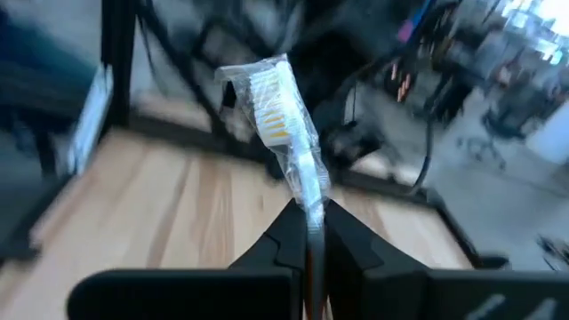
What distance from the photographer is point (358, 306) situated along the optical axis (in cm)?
6.0

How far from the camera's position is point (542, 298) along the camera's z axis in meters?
0.04

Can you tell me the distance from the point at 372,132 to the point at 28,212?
0.40m

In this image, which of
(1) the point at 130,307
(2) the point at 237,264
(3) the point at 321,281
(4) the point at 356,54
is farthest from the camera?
(4) the point at 356,54

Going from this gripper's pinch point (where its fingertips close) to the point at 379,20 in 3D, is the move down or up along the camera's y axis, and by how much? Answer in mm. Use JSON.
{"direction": "up", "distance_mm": 123}

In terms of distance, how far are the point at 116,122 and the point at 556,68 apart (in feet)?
18.04

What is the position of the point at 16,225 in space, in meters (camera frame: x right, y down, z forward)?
(-0.291, 0.070, 0.311)

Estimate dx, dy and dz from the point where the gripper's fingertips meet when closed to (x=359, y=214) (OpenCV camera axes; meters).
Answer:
(0.137, 0.087, 0.455)

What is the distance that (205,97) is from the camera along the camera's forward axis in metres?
0.49

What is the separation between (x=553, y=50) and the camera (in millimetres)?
3879

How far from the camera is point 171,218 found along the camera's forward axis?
1.298 feet

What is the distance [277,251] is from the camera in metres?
0.07

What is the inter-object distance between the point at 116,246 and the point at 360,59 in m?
0.33

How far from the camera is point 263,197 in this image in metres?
0.50

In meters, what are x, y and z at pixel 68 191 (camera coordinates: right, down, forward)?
(-0.278, 0.040, 0.368)

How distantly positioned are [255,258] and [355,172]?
616 millimetres

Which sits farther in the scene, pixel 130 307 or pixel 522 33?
pixel 522 33

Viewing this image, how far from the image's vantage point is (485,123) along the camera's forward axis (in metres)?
4.30

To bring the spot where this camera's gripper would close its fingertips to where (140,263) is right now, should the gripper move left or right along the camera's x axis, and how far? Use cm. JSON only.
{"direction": "left", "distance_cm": 17.7}

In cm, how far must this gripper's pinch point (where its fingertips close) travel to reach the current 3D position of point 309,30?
17.2

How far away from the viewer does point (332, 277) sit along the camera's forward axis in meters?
0.08

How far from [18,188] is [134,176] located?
0.13 m

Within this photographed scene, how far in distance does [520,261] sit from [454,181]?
38.04 inches

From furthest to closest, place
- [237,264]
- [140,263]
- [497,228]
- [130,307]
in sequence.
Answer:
[497,228], [140,263], [237,264], [130,307]

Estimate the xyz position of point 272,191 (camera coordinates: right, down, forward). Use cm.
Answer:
(-2.1, 5.5, 51.8)

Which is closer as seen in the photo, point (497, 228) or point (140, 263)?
point (140, 263)

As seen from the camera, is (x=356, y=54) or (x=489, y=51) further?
(x=489, y=51)
